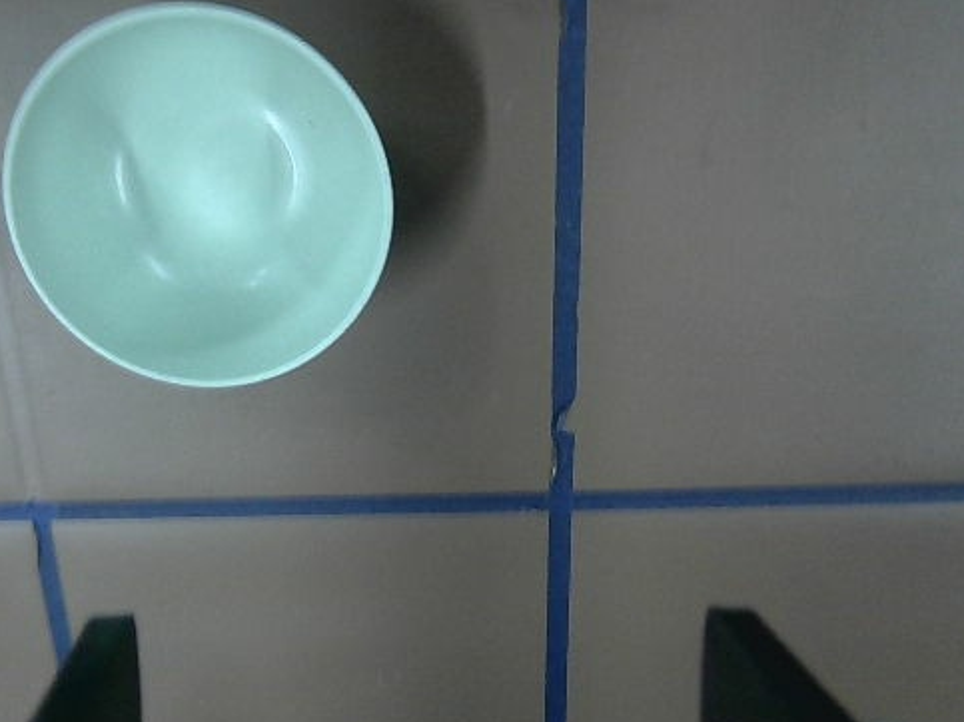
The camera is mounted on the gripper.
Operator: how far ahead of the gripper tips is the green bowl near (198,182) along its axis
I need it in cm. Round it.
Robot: around 22 cm
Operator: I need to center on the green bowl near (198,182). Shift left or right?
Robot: left
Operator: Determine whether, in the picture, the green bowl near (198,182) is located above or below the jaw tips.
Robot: above
